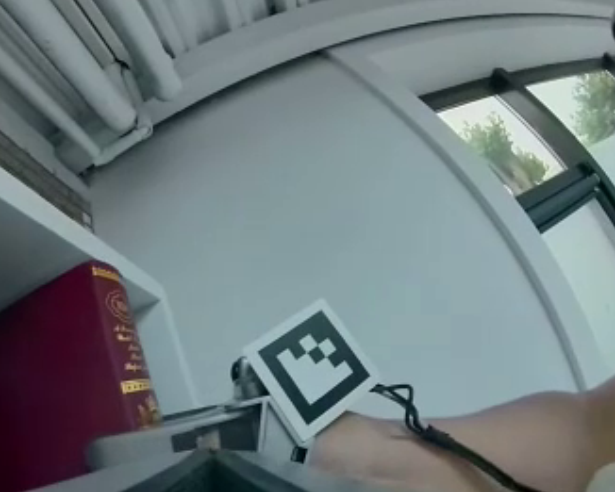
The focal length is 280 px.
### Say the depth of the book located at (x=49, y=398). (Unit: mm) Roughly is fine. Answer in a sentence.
I'd say 129 millimeters.

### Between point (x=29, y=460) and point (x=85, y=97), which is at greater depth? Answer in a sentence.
Point (x=85, y=97) lies farther out.

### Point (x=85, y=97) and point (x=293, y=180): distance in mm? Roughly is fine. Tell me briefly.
Roughly 594 millimeters in a straight line.

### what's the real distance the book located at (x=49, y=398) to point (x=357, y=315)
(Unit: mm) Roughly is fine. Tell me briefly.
596 millimeters or so.

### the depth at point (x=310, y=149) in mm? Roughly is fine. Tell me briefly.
About 880 millimeters.

